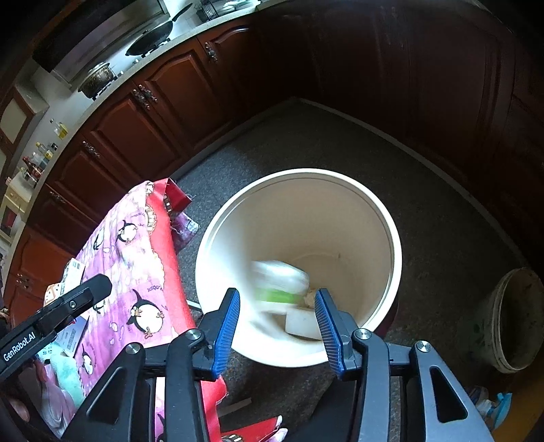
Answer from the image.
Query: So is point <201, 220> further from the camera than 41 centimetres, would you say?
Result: Yes.
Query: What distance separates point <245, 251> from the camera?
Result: That's 38.9 centimetres.
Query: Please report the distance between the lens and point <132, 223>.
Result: Roughly 26.4 centimetres from the viewpoint.
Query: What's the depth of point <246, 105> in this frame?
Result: It's about 110.7 centimetres away.
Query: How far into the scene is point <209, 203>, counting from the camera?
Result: Depth: 104.0 centimetres.
